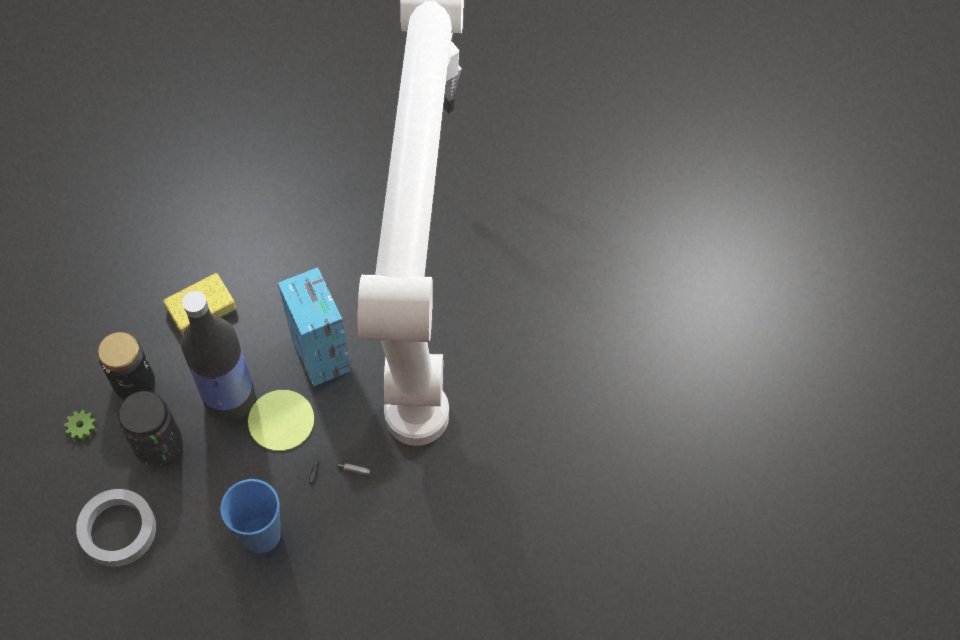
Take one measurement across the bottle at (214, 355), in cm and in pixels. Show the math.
Physical size ≈ 7.2 cm
Opposite edges: (188, 364), (240, 347)
Size in pixels = sqrt((240 - 188)^2 + (364 - 347)^2) = 55 px
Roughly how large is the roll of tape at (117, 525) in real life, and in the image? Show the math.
Physical size ≈ 10.4 cm
Opposite edges: (88, 555), (143, 500)
Size in pixels = sqrt((143 - 88)^2 + (555 - 500)^2) = 78 px
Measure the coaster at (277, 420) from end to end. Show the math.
Physical size ≈ 9.5 cm
Opposite edges: (248, 420), (313, 420)
Size in pixels = 313 - 248 = 65 px
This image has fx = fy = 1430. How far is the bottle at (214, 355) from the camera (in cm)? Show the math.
Distance from the camera = focal length * physical size / size in pixels = 1430 * 7.2 / 55 = 187.2 cm
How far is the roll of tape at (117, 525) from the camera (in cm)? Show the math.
Distance from the camera = focal length * physical size / size in pixels = 1430 * 10.4 / 78 = 190.7 cm
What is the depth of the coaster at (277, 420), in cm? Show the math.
Distance from the camera = focal length * physical size / size in pixels = 1430 * 9.5 / 65 = 209.0 cm
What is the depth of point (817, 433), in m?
2.078
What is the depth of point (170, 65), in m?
2.375
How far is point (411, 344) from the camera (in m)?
1.650
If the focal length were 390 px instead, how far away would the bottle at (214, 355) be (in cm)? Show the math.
Distance from the camera = focal length * physical size / size in pixels = 390 * 7.2 / 55 = 51.1 cm
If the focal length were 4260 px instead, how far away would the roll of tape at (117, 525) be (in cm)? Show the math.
Distance from the camera = focal length * physical size / size in pixels = 4260 * 10.4 / 78 = 568.0 cm
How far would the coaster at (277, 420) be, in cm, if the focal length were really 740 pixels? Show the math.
Distance from the camera = focal length * physical size / size in pixels = 740 * 9.5 / 65 = 108.2 cm
